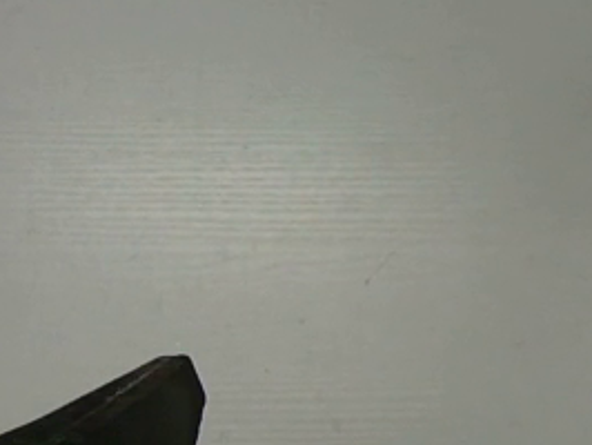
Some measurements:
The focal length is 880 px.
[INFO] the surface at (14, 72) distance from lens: 482 millimetres
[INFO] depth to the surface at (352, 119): 425 millimetres
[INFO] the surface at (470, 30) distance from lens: 417 millimetres
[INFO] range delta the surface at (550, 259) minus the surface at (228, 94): -60 millimetres
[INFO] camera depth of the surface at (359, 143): 422 millimetres
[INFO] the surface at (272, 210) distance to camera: 427 millimetres
